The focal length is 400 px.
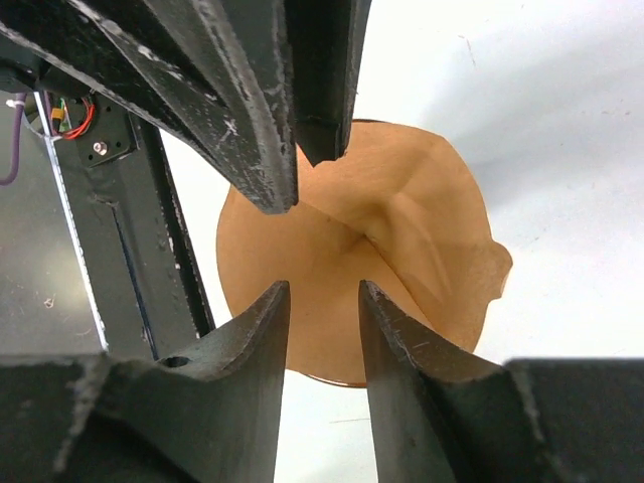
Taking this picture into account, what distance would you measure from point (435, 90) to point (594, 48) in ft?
0.399

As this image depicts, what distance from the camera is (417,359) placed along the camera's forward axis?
0.249 feet

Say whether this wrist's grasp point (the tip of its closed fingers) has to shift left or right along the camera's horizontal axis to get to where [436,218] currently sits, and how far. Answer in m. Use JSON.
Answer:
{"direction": "right", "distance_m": 0.044}

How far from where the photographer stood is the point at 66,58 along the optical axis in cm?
8.2

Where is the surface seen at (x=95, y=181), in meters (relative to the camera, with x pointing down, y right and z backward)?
(-0.069, -0.259, -0.436)

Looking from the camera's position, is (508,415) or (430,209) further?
(430,209)

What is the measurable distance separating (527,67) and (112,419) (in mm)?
371

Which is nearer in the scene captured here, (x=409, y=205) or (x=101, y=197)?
(x=409, y=205)

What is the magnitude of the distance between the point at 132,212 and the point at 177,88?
0.392 metres

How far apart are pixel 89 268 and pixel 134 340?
0.324ft

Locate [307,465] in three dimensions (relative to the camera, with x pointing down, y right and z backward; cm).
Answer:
(22.3, -1.9, -39.3)

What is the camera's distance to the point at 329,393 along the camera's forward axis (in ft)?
1.251

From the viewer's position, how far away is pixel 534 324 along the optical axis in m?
0.327

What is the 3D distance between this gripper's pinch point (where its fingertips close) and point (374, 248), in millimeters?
74

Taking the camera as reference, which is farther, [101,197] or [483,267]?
[101,197]

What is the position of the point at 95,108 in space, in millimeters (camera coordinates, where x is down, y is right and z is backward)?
(-147, -250, -421)

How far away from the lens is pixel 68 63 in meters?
0.083

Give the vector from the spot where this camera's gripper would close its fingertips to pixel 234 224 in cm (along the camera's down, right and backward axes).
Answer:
(-2.5, -3.9, -2.5)

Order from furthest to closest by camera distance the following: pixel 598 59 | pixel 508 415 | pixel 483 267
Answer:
1. pixel 598 59
2. pixel 483 267
3. pixel 508 415

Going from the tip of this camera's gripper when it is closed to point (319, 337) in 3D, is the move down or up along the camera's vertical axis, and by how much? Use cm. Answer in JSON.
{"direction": "down", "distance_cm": 2.3}

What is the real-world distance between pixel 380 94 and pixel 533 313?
0.230 m

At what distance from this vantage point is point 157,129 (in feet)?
1.381

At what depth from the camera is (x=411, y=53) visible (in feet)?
1.116

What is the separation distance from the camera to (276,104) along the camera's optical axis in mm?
77

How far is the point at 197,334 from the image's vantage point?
16.36 inches

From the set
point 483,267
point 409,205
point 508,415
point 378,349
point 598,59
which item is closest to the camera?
point 508,415

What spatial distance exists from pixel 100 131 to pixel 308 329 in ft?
1.246
